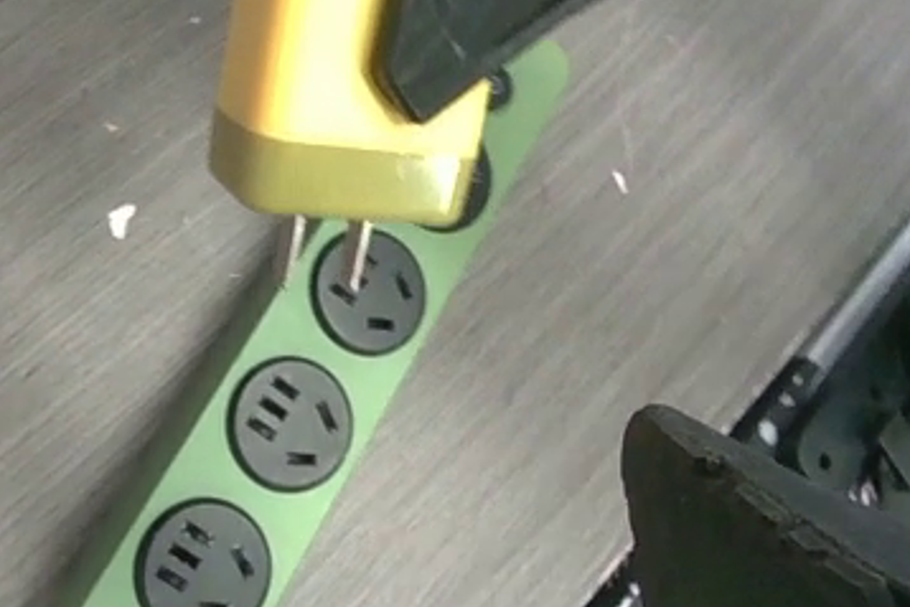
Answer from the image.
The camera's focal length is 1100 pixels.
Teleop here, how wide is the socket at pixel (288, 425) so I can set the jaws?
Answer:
approximately 3.4 cm
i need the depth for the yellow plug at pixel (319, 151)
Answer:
approximately 17.1 cm
